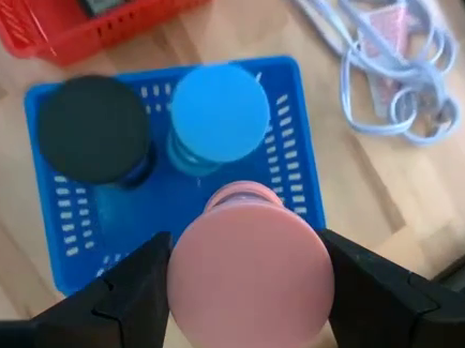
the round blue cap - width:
1.7 inches
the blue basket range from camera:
9.3 inches
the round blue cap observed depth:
5.9 inches
